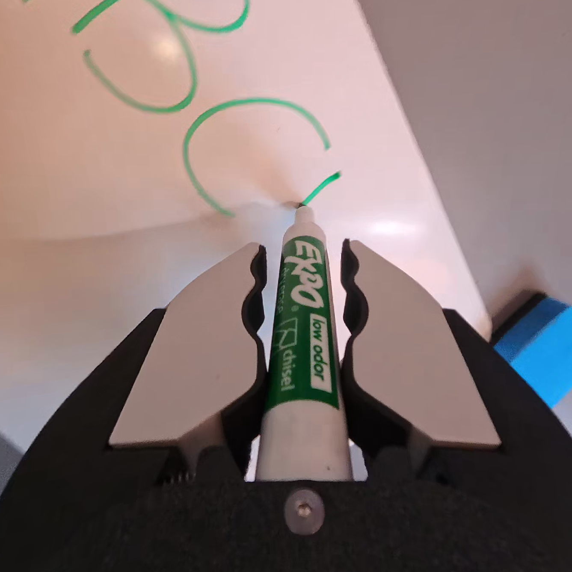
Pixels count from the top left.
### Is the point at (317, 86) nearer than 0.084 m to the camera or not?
No.

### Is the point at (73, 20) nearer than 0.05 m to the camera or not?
No.

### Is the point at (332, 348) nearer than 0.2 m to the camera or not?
Yes.

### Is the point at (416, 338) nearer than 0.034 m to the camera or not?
No.

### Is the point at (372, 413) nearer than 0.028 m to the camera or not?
No.

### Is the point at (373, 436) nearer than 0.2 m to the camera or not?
Yes.

